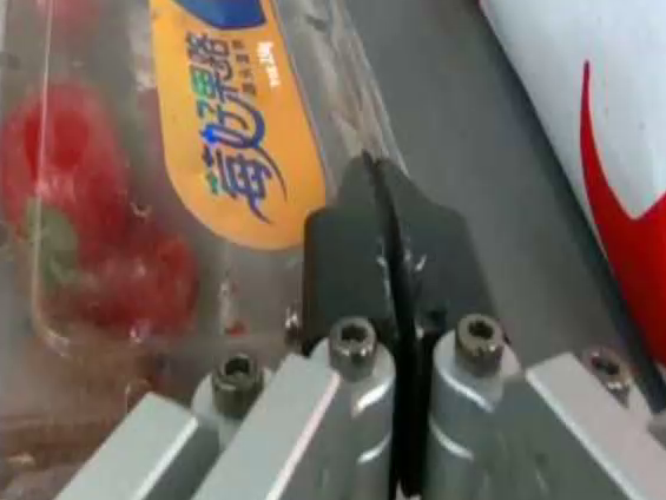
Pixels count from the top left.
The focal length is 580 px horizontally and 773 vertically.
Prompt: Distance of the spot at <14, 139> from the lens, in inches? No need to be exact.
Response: approximately 6 inches

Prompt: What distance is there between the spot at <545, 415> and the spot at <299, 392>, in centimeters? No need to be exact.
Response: approximately 3 centimeters

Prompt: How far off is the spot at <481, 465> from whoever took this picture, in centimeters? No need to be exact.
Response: approximately 10 centimeters

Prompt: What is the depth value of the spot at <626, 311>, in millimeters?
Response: approximately 245 millimeters

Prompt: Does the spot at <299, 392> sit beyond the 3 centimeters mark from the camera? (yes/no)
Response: yes

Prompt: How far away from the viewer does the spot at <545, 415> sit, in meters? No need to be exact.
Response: approximately 0.08 meters

